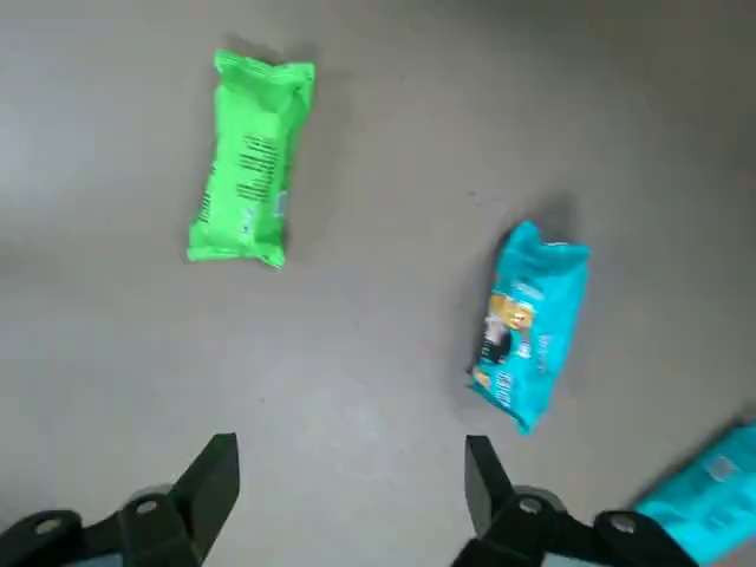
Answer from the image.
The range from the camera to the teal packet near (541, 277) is 25.8 centimetres.
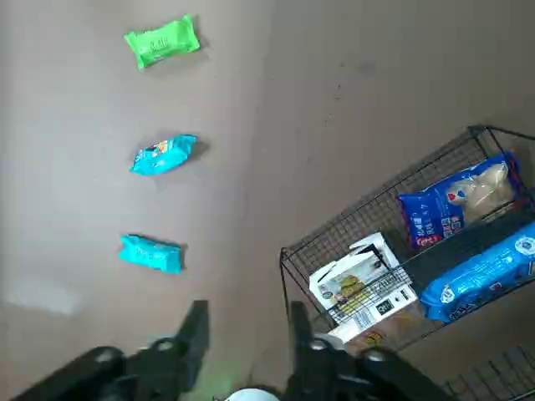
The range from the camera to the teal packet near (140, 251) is 62.7 centimetres.
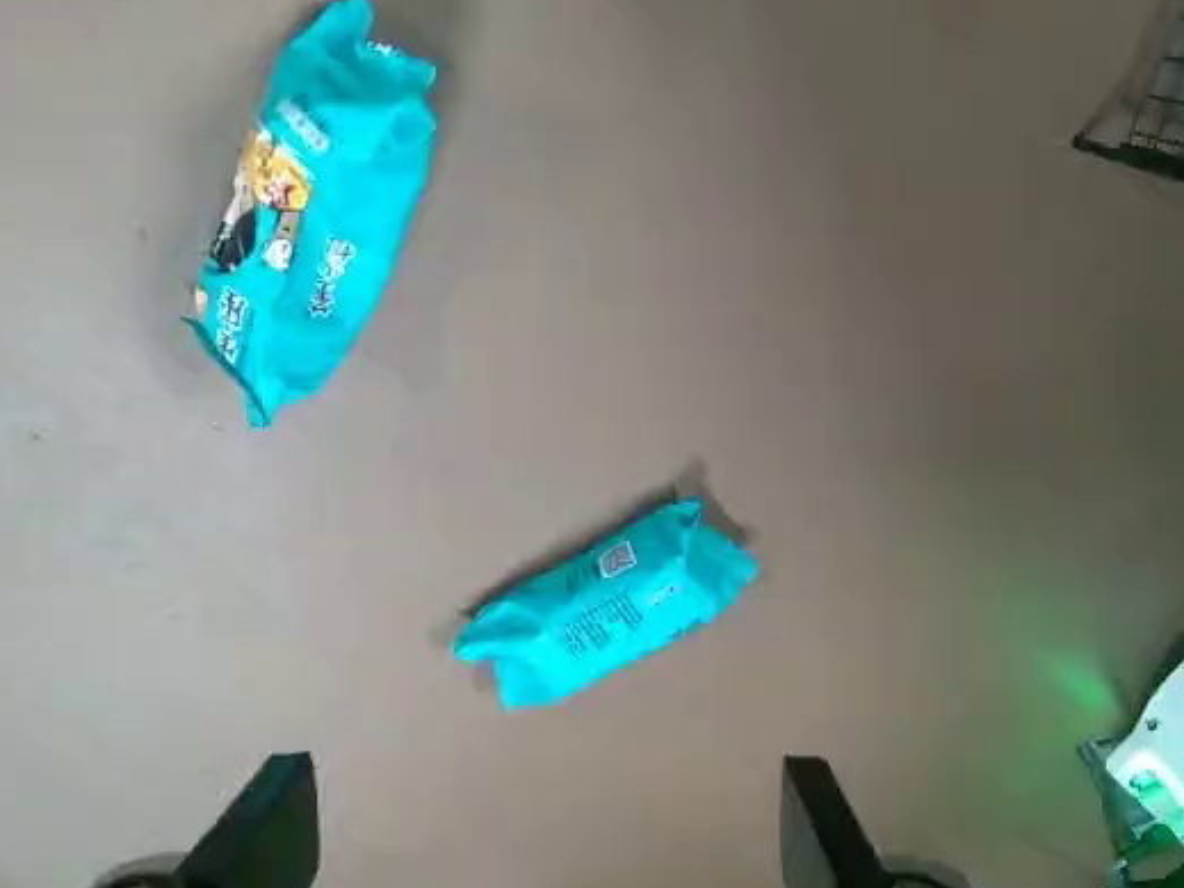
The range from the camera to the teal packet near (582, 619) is 36.5 centimetres.
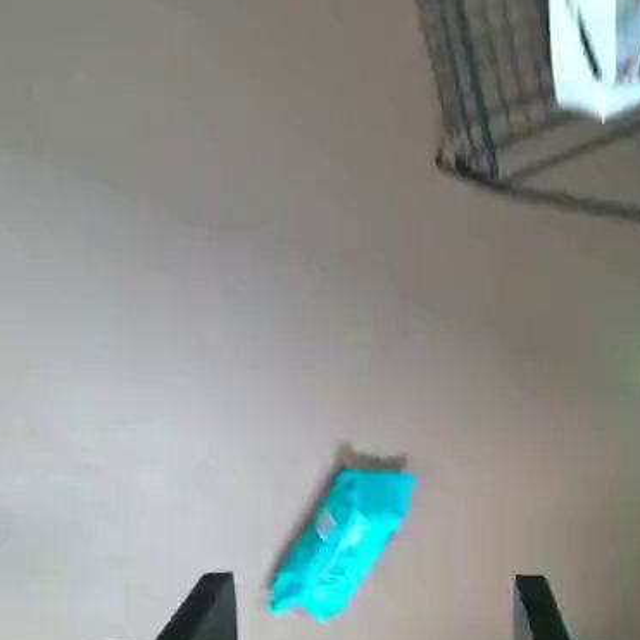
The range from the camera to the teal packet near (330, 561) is 43.8 centimetres.
